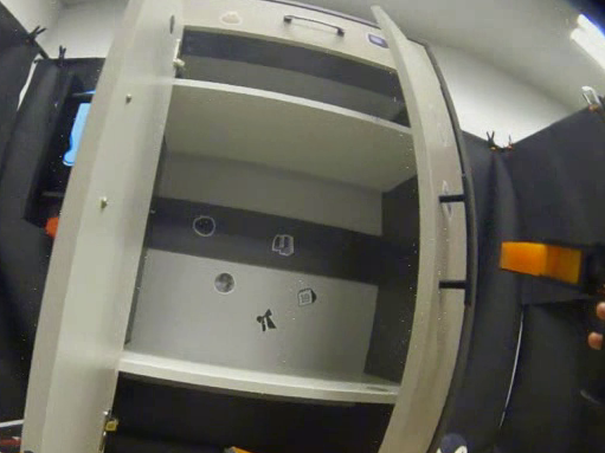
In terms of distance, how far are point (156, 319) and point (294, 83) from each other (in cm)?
60.7

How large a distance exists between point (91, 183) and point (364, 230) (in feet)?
2.257

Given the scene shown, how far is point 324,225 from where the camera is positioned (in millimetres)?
797

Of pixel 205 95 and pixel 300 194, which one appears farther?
pixel 300 194

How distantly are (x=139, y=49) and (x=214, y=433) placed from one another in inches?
27.76

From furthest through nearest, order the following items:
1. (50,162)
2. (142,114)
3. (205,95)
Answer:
(50,162) → (205,95) → (142,114)

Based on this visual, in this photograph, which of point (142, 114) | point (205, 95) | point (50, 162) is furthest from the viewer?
point (50, 162)

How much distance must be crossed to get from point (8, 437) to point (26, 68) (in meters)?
1.176

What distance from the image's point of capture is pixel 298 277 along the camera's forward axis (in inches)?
29.56

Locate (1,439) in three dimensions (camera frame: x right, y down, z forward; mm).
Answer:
(-443, 387, 363)

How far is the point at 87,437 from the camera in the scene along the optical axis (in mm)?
232

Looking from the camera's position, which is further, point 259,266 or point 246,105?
point 259,266

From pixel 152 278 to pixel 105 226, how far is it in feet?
1.570

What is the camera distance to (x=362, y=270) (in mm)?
798

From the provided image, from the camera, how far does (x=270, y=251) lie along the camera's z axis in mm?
746

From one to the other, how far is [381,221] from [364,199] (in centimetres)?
6.6

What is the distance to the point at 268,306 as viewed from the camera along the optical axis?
72.1cm

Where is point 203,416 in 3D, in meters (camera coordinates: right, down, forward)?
(-0.160, 0.401, 0.607)

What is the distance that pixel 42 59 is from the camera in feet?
3.014

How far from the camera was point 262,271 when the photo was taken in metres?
0.732

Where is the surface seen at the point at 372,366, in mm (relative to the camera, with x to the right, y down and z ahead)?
(163, 302, 725)

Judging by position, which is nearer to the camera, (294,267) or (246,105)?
(246,105)

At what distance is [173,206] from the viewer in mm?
712
